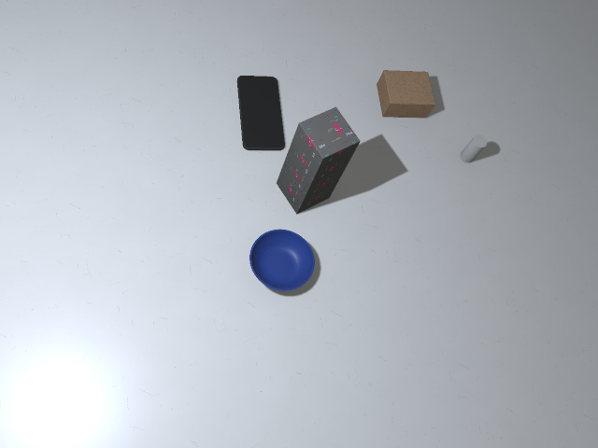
**When you look at this picture and think about how far things are from the camera, which would you say is nearer, pixel x=573, y=143 or pixel x=261, y=261? Reply in plain English.**
Pixel x=261, y=261 is the nearer one.

**Distance of the phone at x=260, y=113 from the lens in m? Reply in plain English.**
1.27 metres or so.

**whether the cylinder at x=473, y=148 is farther from the viewer than pixel x=297, y=140
Return a boolean.**
true

**Along the viewing direction, how far away is pixel x=72, y=18 in m? Reply in plain English.**
Roughly 1.29 metres.

**distance camera the box at x=405, y=93
[m] Reply in plain English.**
Somewhere near 1.31 metres.

